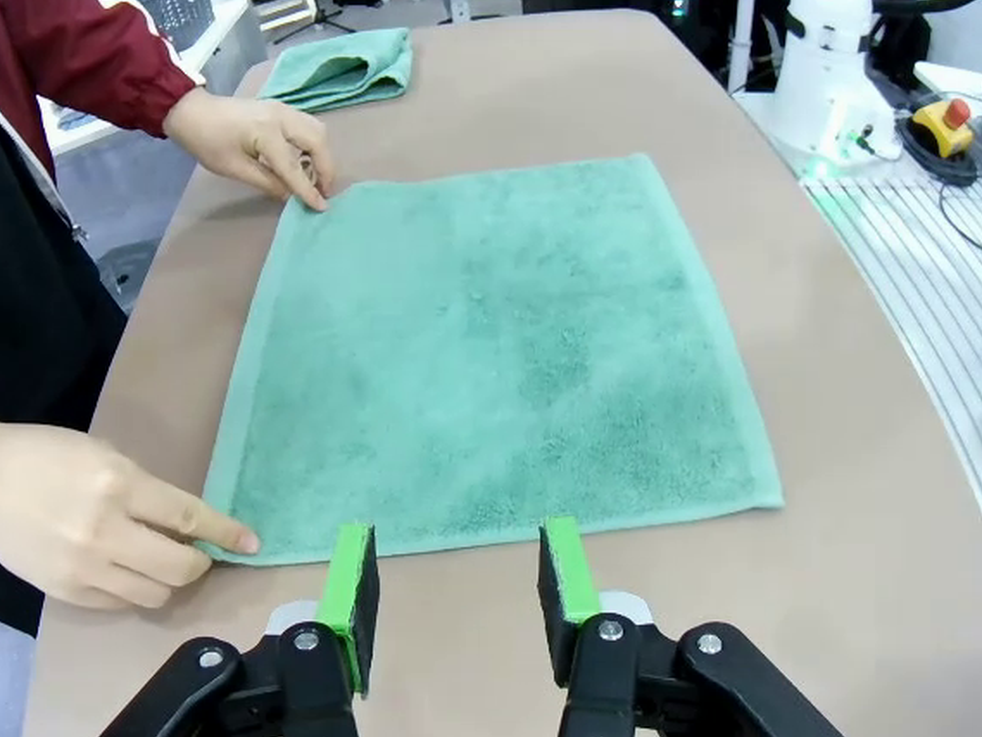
1. Is the left half of the image free of the part of the basket located at x=178, y=2?
No.
2. If the basket located at x=178, y=2 were shoved to the right across the picture, would it head toward the middle or the edge?
The middle.
